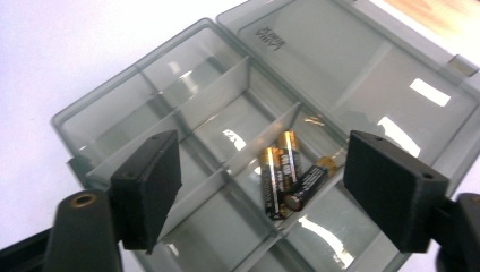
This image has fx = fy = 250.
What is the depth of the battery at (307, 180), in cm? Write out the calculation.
Physical span ≈ 1.1 cm
Edges: (302, 176), (316, 188)
Apparent span = √((316 - 302)² + (188 - 176)²) = 18 px
Depth = focal length × physical span / apparent span = 250 × 1.1 / 18 = 15.3 cm
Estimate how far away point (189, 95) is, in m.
0.204
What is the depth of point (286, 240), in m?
0.161
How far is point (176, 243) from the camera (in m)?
0.163
